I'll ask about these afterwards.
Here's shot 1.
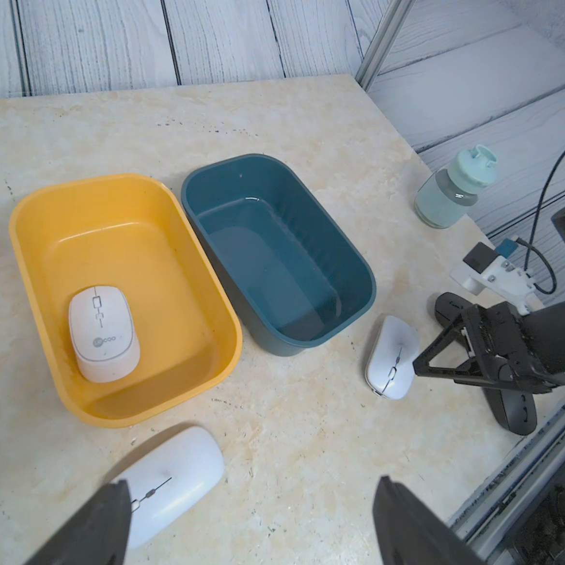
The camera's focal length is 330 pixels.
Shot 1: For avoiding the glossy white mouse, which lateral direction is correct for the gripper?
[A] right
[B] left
A
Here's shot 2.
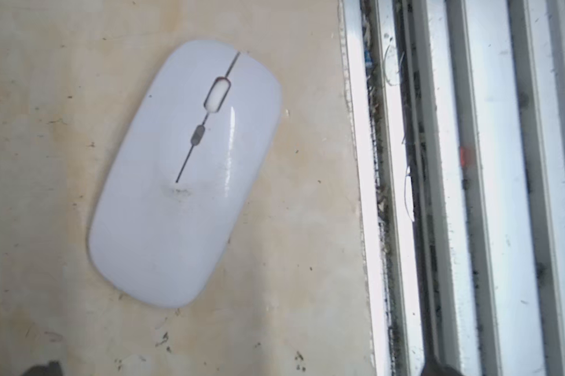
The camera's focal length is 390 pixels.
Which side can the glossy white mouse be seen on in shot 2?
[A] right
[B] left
B
